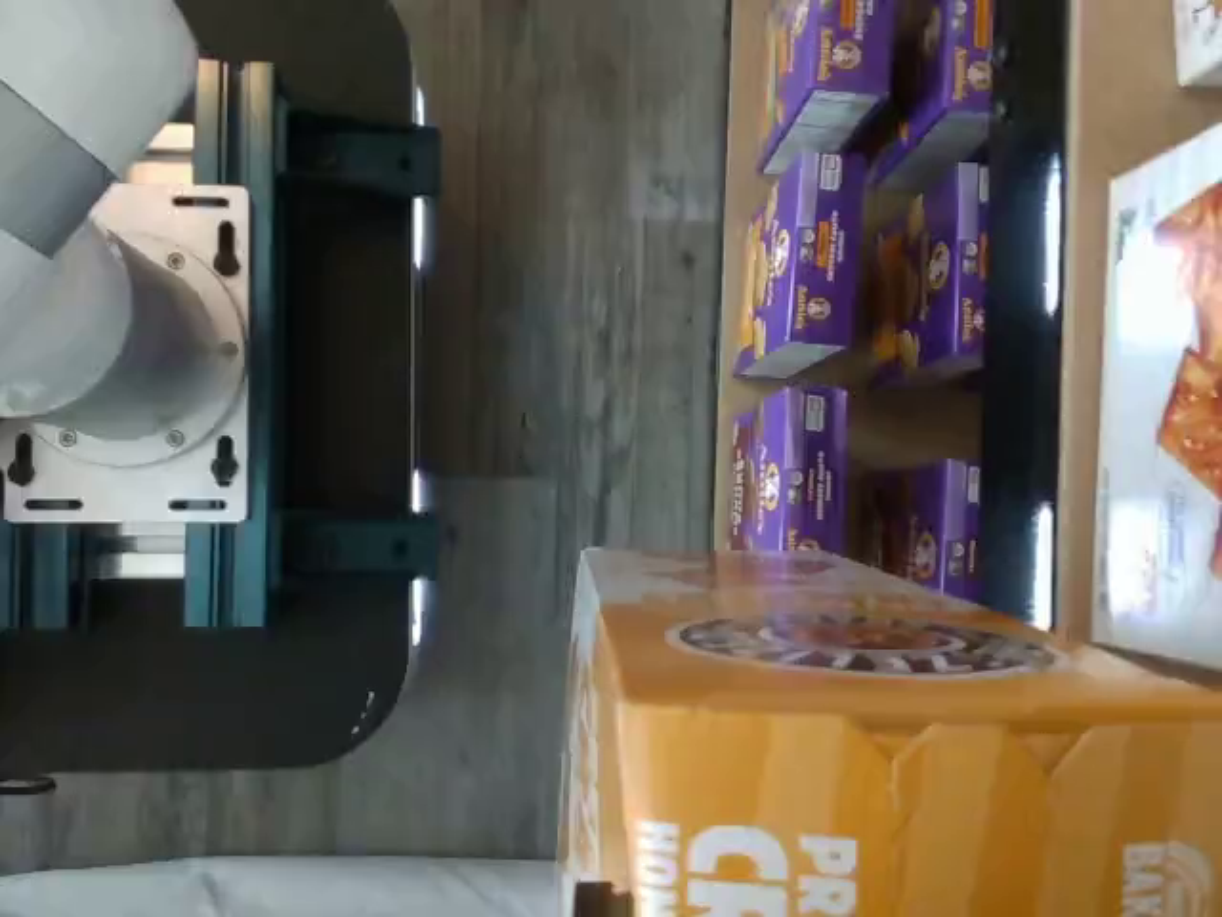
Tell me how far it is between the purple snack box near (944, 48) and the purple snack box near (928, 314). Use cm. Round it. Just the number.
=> 19
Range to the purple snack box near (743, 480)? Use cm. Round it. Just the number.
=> 94
